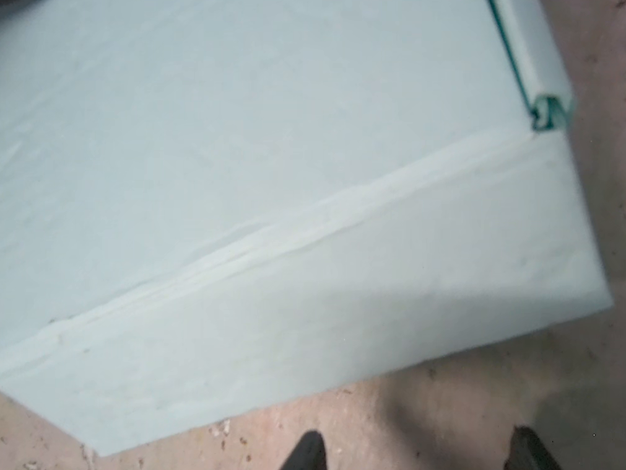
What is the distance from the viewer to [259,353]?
102mm

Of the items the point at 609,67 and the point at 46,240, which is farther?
the point at 46,240

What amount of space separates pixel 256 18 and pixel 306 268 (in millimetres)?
49

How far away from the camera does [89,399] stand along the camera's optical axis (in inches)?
4.90

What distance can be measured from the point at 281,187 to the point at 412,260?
28 mm

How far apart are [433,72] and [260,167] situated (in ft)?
0.124

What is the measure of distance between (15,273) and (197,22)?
2.89 inches

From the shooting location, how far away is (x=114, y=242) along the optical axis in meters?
0.106

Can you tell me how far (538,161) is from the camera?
0.197 ft

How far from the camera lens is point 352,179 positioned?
0.250 ft

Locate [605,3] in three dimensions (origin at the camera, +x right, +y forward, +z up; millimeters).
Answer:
(70, 86, 53)

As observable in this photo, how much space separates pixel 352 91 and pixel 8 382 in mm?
111

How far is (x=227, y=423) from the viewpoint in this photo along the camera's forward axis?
142mm

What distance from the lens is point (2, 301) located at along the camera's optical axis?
0.125 metres

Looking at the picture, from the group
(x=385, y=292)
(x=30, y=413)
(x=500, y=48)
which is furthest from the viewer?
(x=30, y=413)

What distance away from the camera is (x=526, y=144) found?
60 mm

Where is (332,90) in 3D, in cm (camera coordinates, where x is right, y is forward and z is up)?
(0.4, 7.9, 2.5)

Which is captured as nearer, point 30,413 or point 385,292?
point 385,292

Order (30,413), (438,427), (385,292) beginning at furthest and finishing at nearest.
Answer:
(30,413) → (438,427) → (385,292)

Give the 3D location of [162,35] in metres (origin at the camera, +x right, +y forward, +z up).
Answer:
(-0.032, 0.102, 0.042)

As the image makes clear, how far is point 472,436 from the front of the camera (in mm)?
101

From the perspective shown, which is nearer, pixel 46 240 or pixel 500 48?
pixel 500 48

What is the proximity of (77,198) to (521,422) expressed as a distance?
0.379 ft
